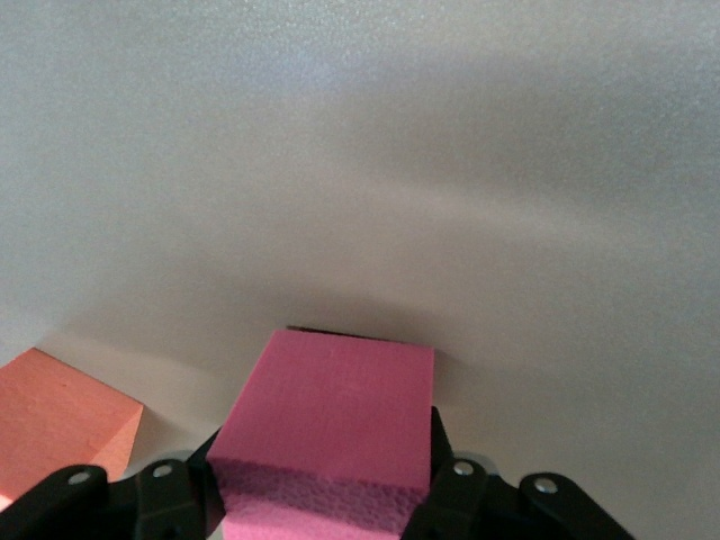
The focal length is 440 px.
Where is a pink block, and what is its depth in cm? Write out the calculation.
Location: (318, 455)
Edge pixels: (219, 434), (429, 440)
Size in the image = sqrt((429 - 219)^2 + (440 - 434)^2) = 210 px
Real size ≈ 5.8 cm
Distance from the camera = focal length * real size / size in the image = 440 * 5.8 / 210 = 12.2 cm
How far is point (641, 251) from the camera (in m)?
0.126
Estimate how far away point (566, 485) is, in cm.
10.5
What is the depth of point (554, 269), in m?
0.135
